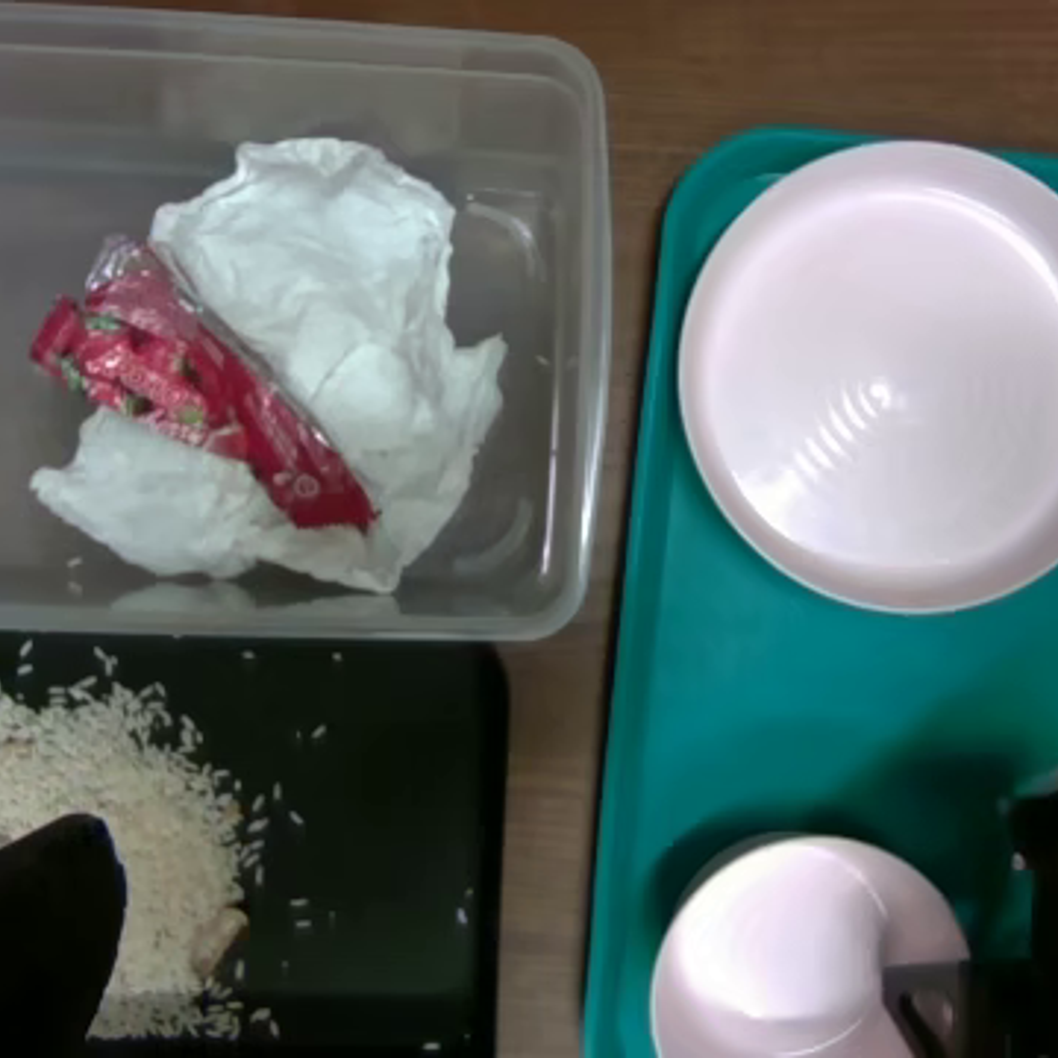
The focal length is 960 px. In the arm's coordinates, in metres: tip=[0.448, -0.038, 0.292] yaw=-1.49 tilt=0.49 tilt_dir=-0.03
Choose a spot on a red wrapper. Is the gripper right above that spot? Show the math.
Red wrapper: pixel (139, 351)
Spot straight below the gripper: (536, 637)
Gap right in the picture ≈ -0.147 m
Gap up in the picture ≈ 0.106 m
Picture right, in the arm's axes = (cos(yaw), sin(yaw)) = (cos(-1.49), sin(-1.49)) = (0.081, -0.997)
Picture up, in the arm's axes = (-sin(yaw), cos(yaw)) = (0.997, 0.081)
Move = gap right × picture right + gap up × picture up = -0.147 × (0.081, -0.997) + 0.106 × (0.997, 0.081) = (0.094, 0.155) m
Goal = tip + move = (0.448, -0.038) + (0.094, 0.155) = (0.542, 0.117) m
Distance to move = √(0.094² + 0.155²) = 0.181 m
Lined up (within 0.02 m)? 0.181 ≥ 0.02, so no
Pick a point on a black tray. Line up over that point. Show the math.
Black tray: pixel (374, 985)
Spot straight below the gripper: (536, 637)
Gap right in the picture ≈ -0.064 m
Gap up in the picture ≈ -0.140 m
Picture right, in the arm's axes = (cos(yaw), sin(yaw)) = (cos(-1.49), sin(-1.49)) = (0.081, -0.997)
Picture up, in the arm's axes = (-sin(yaw), cos(yaw)) = (0.997, 0.081)
Move = gap right × picture right + gap up × picture up = -0.064 × (0.081, -0.997) + (-0.140) × (0.997, 0.081) = (-0.145, 0.052) m
Goal = tip + move = (0.448, -0.038) + (-0.145, 0.052) = (0.303, 0.014) m
Distance to move = √((-0.145)² + 0.052²) = 0.154 m
Already lined up (within 0.02 m)? 0.154 ≥ 0.02, so no
